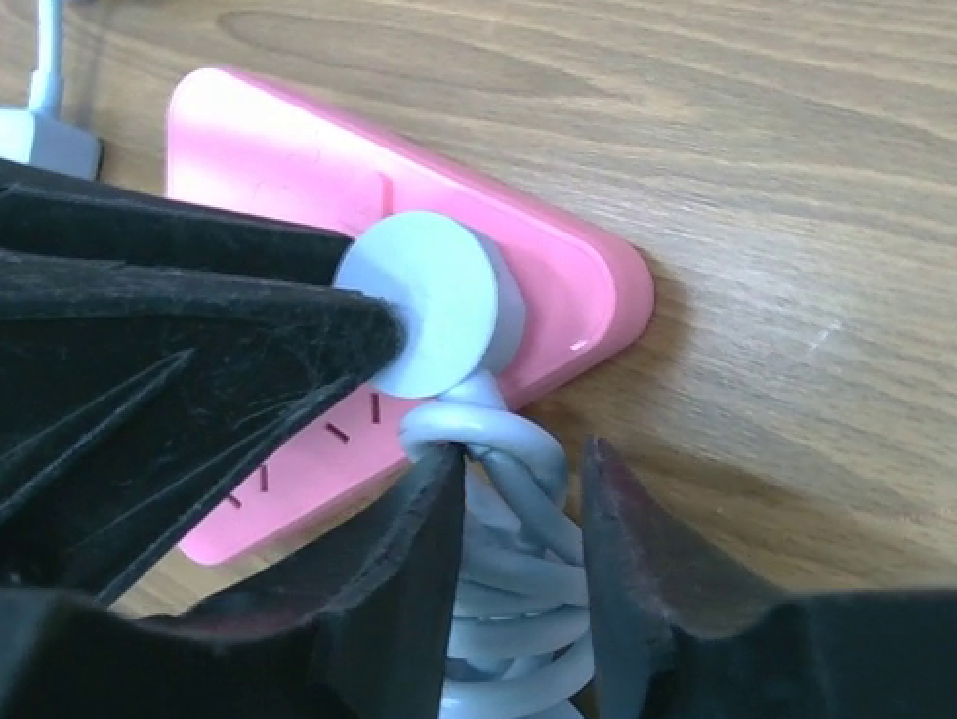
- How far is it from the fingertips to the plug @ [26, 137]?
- Approximately 24.4 cm.
